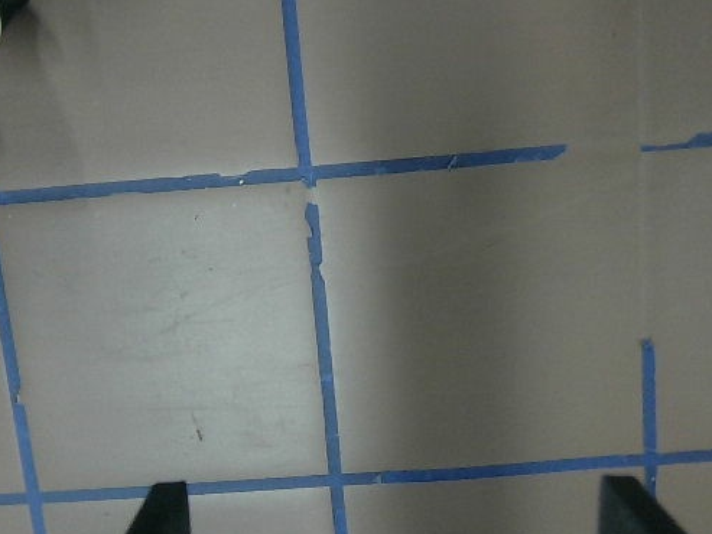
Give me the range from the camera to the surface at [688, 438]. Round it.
roughly 20 in
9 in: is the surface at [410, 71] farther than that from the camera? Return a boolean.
true
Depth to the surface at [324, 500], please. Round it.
roughly 21 in
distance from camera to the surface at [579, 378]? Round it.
roughly 20 in
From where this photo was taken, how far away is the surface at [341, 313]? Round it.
roughly 19 in
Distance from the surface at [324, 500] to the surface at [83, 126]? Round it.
roughly 13 in
